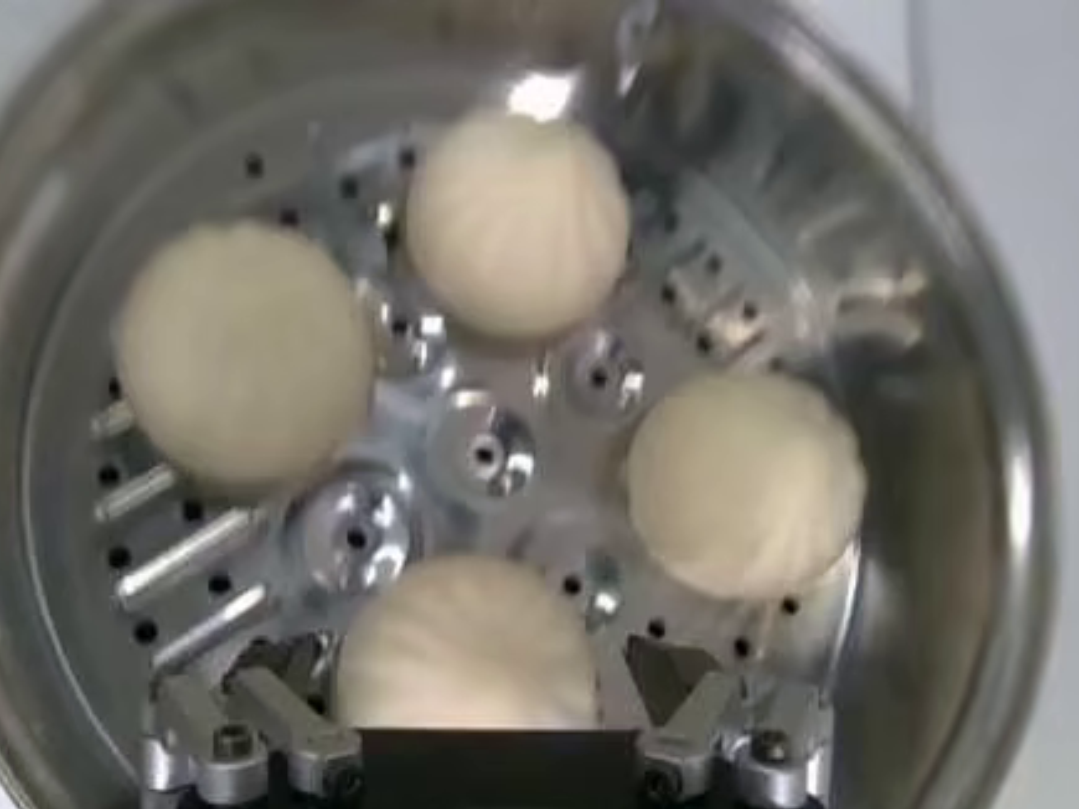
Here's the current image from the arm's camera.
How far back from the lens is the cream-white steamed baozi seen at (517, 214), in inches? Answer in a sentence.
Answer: The cream-white steamed baozi seen at (517, 214) has a depth from the camera of 9.7 inches.
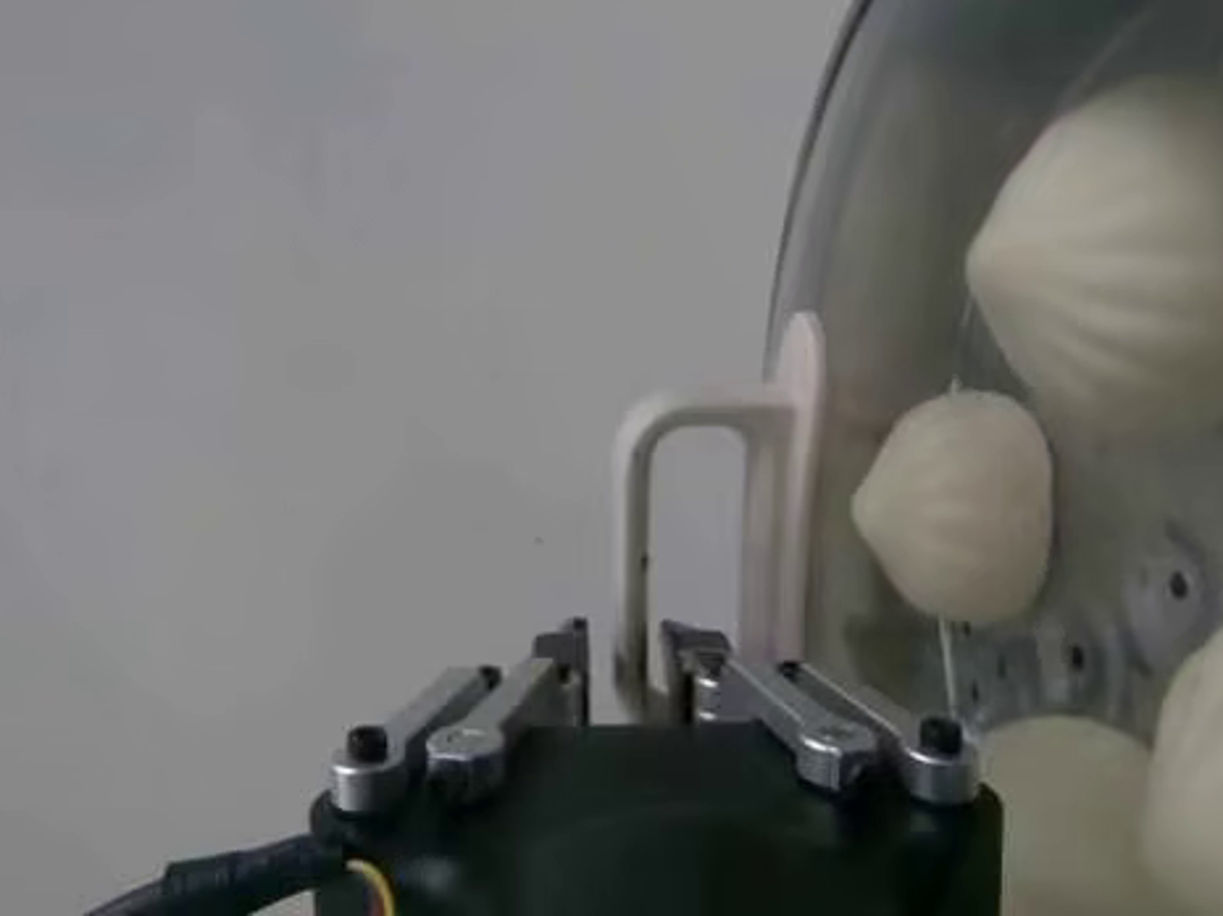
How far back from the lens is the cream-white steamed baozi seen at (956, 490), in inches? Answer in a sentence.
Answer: The cream-white steamed baozi seen at (956, 490) has a depth from the camera of 10.3 inches.
